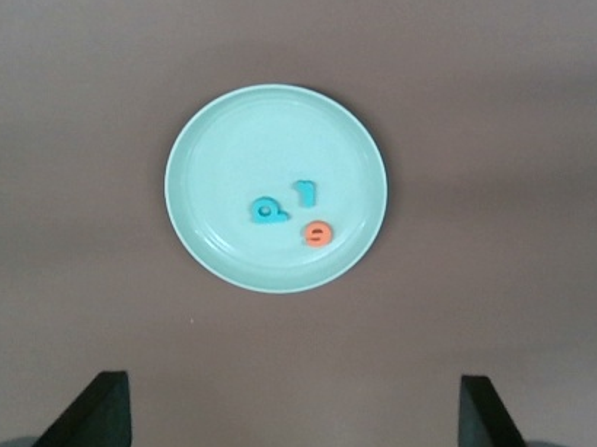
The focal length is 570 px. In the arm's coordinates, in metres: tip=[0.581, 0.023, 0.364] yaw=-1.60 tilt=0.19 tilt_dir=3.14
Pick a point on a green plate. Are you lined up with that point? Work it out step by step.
Green plate: at (217, 144)
Spot straight below the gripper: (318, 130)
Offset right in the image: about -0.091 m
Offset up in the image: about -0.012 m
Image right, in the arm's axes = (cos(yaw), sin(yaw)) = (cos(-1.60), sin(-1.60)) = (-0.029, -1.000)
Image up, in the arm's axes = (-sin(yaw), cos(yaw)) = (1.000, -0.029)
Move = offset right * image right + offset up * image up = -0.091 * (-0.029, -1.000) + (-0.012) * (1.000, -0.029) = (-0.009, 0.091) m
Target = tip + move = (0.581, 0.023) + (-0.009, 0.091) = (0.572, 0.114) m
Distance to move = sqrt((-0.009)^2 + 0.091^2) = 0.091 m
Lined up (within 0.02 m)? 0.091 >= 0.02, so no
